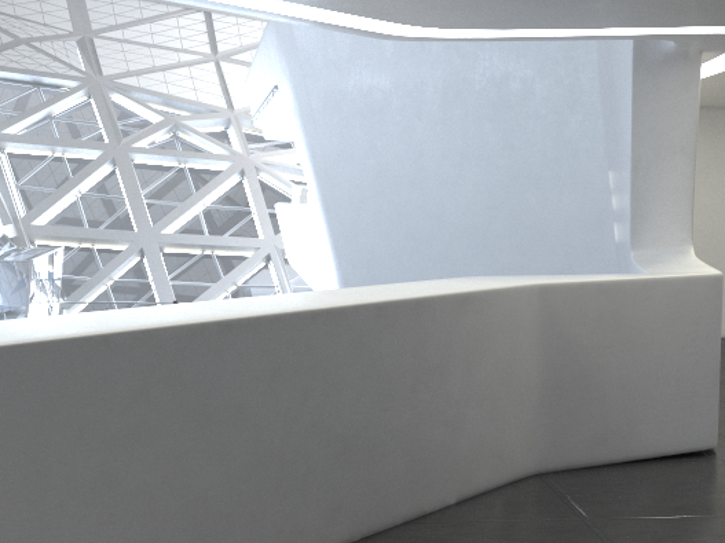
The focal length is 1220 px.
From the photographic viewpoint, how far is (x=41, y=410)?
6.42 metres

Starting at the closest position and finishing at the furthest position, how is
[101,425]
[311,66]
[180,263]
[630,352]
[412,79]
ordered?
[101,425] < [630,352] < [412,79] < [311,66] < [180,263]

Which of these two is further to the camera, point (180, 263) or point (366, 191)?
point (180, 263)

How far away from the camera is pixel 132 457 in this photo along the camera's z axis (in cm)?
693

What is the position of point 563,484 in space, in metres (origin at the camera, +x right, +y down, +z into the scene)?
(1.70, 1.80, 10.28)

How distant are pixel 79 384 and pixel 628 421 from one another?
236 inches

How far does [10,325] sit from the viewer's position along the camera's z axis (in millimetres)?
6976

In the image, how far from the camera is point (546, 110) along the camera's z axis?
16936 millimetres

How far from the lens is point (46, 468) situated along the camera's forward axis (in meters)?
6.47

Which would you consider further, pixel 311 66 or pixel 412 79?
pixel 311 66

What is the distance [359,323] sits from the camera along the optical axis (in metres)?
8.51

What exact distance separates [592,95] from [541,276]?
5773mm

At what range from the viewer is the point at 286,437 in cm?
798

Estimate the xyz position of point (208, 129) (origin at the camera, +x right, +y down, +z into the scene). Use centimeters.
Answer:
(-652, -602, 5206)

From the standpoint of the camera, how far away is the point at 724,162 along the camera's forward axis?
66.0 feet

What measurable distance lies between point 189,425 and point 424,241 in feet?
41.3

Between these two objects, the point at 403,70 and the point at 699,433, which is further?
the point at 403,70

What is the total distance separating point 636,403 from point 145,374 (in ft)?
18.3

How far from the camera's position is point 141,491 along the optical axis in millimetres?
7003

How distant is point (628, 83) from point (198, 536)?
7.41m

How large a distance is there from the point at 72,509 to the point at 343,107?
1562 centimetres

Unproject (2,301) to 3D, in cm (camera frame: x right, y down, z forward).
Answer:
(-1125, 93, 3899)

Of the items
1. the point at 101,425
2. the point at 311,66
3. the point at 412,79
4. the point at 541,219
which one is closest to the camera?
the point at 101,425
